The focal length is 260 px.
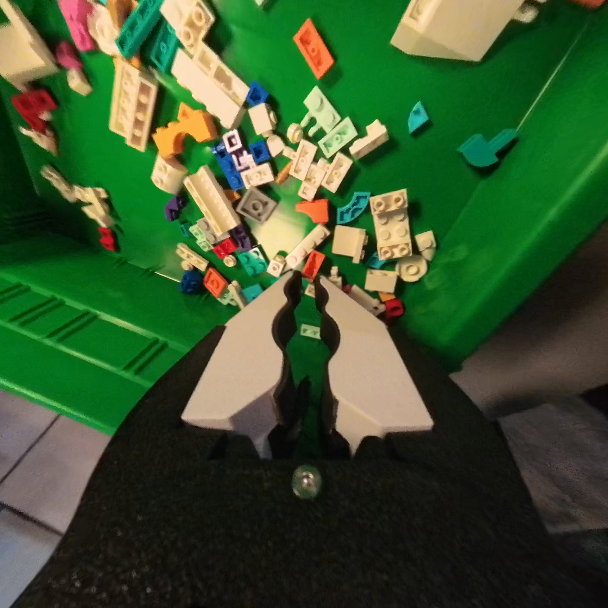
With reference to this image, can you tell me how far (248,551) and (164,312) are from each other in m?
0.155

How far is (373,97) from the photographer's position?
0.349 ft

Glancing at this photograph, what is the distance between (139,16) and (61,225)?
0.498 ft

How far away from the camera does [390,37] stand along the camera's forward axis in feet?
0.314

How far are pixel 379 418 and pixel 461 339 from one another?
0.199 feet

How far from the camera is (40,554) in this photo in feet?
4.991

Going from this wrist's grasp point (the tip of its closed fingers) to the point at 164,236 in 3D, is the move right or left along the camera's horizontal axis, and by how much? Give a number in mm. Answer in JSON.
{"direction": "left", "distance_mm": 95}

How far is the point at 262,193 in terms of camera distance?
133 millimetres

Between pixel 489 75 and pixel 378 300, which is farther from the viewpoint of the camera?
pixel 378 300

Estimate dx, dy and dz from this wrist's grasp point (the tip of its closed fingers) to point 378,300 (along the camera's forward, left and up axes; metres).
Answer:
(0.004, -0.045, -0.013)

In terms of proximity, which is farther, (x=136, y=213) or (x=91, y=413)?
(x=136, y=213)

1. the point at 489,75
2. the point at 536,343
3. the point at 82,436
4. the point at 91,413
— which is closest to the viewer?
the point at 489,75

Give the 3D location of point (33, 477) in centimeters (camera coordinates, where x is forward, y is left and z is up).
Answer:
(166.8, 177.1, -113.1)

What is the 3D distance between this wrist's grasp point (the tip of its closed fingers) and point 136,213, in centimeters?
12.0

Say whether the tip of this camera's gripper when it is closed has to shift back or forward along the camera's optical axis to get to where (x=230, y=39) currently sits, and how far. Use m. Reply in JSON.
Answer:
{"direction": "back", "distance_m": 0.045}

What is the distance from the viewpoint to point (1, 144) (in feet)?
0.505

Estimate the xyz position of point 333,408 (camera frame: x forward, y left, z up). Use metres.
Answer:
(0.071, -0.008, -0.029)

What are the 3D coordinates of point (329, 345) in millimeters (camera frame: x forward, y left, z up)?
(102, -10, -17)

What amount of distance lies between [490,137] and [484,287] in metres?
0.064

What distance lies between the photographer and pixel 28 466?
66.20 inches

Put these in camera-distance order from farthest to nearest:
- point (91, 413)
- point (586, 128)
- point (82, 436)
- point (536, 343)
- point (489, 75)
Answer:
point (82, 436)
point (536, 343)
point (91, 413)
point (489, 75)
point (586, 128)

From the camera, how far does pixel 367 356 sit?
0.273 feet

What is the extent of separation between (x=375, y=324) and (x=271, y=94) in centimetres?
11.1

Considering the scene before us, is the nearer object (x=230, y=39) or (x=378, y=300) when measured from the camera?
(x=230, y=39)

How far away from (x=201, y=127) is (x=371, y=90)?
0.255ft

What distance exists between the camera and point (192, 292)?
0.600ft

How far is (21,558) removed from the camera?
147.9cm
